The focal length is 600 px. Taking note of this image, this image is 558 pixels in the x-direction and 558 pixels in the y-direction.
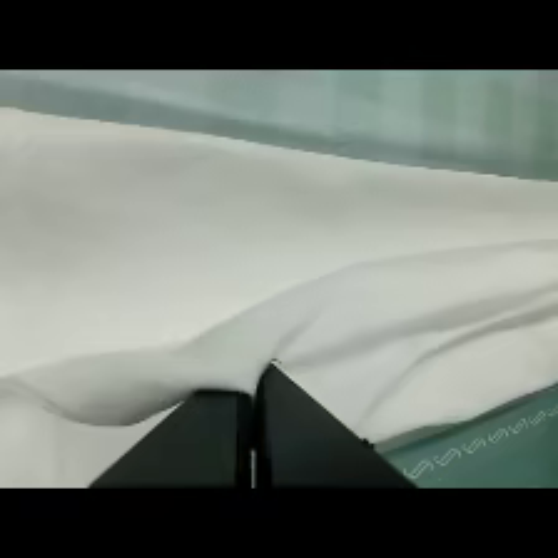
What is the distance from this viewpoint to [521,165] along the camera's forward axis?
441 mm

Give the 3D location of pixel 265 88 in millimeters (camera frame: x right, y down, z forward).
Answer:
(2, -92, 274)

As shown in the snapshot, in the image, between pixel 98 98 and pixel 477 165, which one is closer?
pixel 98 98

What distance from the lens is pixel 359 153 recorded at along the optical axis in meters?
0.321

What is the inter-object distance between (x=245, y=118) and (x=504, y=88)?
0.242m

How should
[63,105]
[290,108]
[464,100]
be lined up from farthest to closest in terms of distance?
[464,100] > [290,108] > [63,105]

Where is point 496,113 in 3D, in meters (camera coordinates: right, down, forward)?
(0.164, -0.121, 0.414)

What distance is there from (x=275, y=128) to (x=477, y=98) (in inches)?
7.34

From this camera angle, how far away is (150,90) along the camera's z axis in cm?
23.9

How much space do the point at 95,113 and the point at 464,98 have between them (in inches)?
10.18

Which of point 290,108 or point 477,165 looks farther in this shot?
point 477,165

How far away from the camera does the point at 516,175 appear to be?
438 mm

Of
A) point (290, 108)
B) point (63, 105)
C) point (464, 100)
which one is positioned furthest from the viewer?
point (464, 100)

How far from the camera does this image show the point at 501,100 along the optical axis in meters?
0.418

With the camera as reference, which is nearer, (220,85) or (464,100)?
(220,85)

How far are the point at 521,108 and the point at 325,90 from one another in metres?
0.212

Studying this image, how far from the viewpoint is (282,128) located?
28.3 cm

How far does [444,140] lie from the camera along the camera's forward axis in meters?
0.374

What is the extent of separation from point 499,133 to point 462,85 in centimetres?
5.5

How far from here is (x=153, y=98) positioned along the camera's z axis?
0.240 meters

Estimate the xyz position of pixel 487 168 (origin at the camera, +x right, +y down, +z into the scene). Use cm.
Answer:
(15.6, -8.3, 41.0)

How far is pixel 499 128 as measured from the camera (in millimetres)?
418
